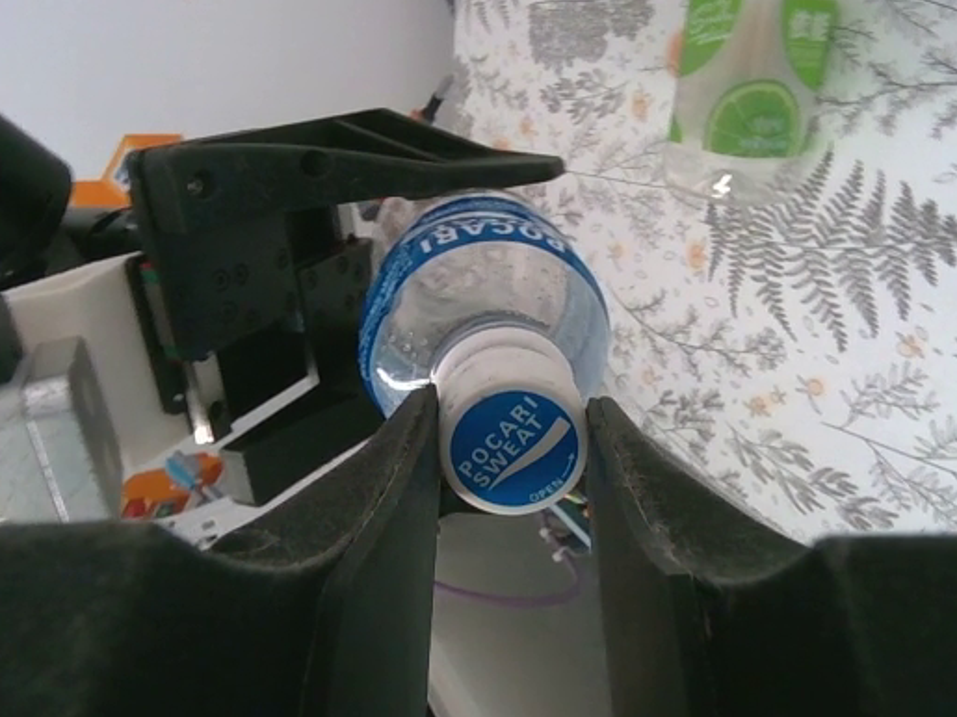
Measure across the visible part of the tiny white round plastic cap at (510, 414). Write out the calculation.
Real span ≈ 3.7 cm
Edge pixels: (501, 328), (521, 513)
Span in the image = sqrt((521 - 501)^2 + (513 - 328)^2) = 186 px
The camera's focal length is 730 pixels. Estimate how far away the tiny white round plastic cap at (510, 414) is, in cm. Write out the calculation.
Depth = focal length * real span / span in the image = 730 * 3.7 / 186 = 14.5 cm
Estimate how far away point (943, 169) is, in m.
0.308
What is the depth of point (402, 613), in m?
0.082
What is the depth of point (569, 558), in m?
0.604
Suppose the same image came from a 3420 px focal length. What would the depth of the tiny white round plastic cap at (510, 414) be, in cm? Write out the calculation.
Depth = focal length * real span / span in the image = 3420 * 3.7 / 186 = 68.0 cm
